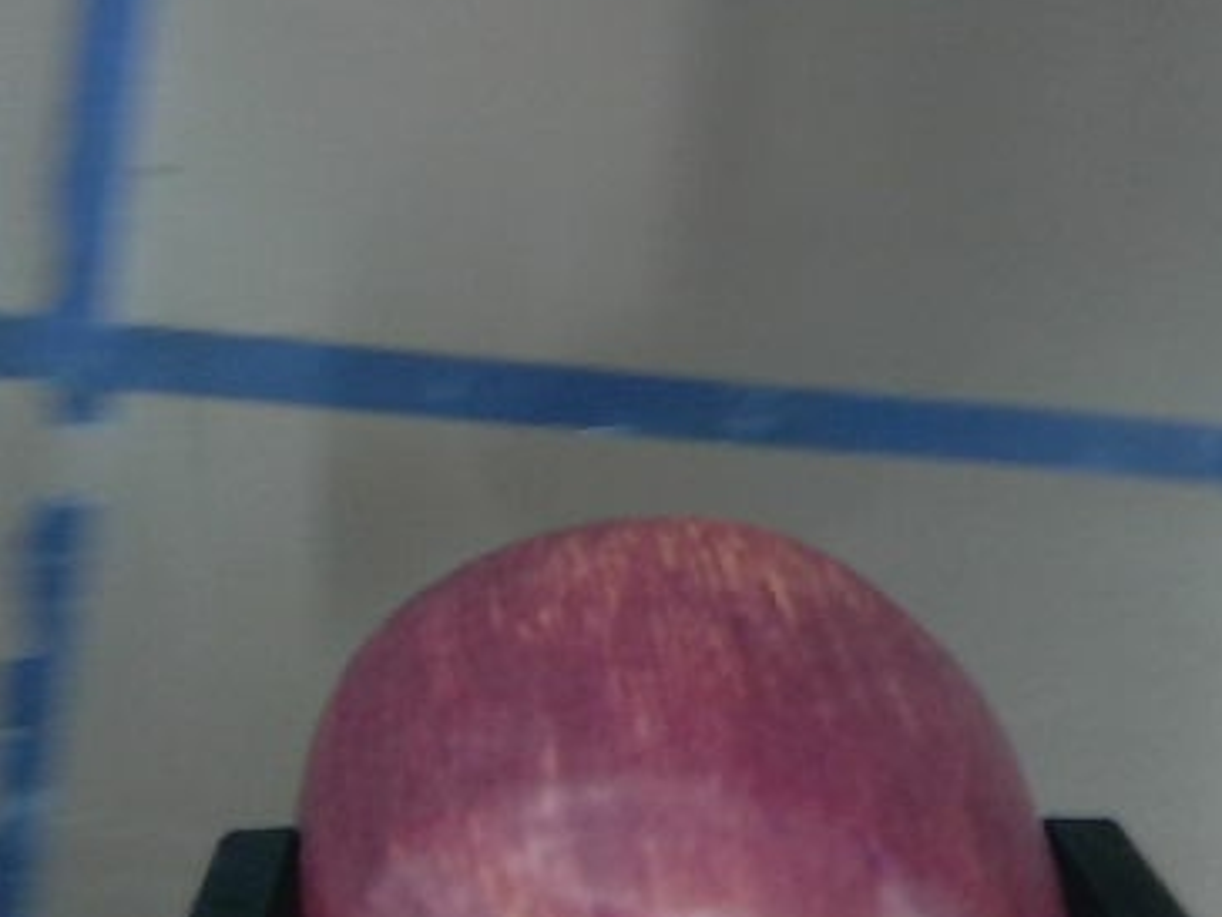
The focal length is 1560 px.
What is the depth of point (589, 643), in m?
0.14
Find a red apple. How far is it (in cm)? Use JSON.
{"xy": [679, 851], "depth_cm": 13.1}
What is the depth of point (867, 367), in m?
0.25
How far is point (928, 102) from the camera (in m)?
0.24
